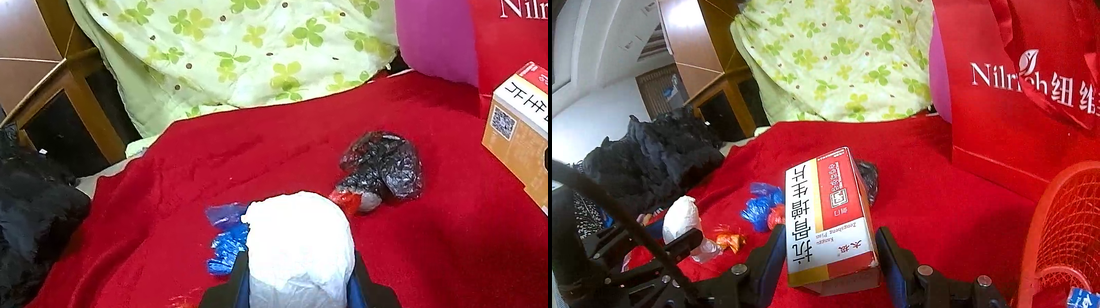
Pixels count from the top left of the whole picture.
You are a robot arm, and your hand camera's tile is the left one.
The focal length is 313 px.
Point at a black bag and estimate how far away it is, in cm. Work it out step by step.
Position in the image: (382, 169)
Endpoints: (341, 158), (421, 171)
Span in pixels = √((421 - 341)² + (171 - 158)²) = 81 px
Physical span ≈ 9.8 cm
Distance from the camera = focal length · physical span / span in pixels = 313 · 9.8 / 81 = 37.9 cm
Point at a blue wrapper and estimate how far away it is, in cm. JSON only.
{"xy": [224, 243], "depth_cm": 34.1}
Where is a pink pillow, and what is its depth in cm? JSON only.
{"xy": [433, 18], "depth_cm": 49.2}
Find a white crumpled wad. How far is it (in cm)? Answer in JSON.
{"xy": [300, 267], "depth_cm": 9.9}
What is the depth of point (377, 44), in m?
0.82
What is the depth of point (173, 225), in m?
0.53
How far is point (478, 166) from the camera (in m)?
0.34
